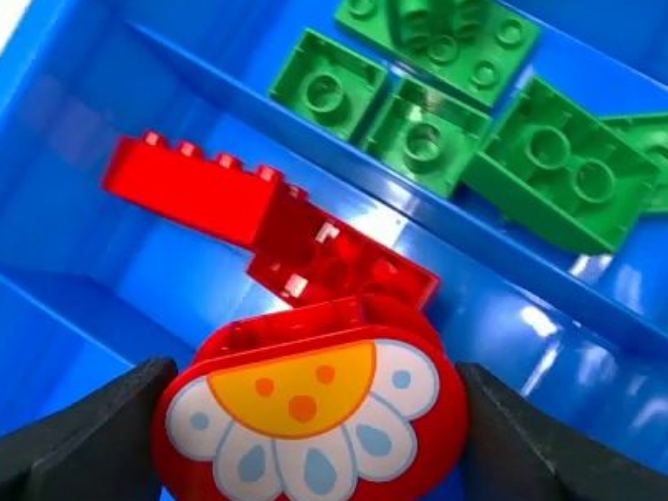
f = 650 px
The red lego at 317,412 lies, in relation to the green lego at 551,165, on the left side of it in the image.
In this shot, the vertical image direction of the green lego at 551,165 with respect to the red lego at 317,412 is up.
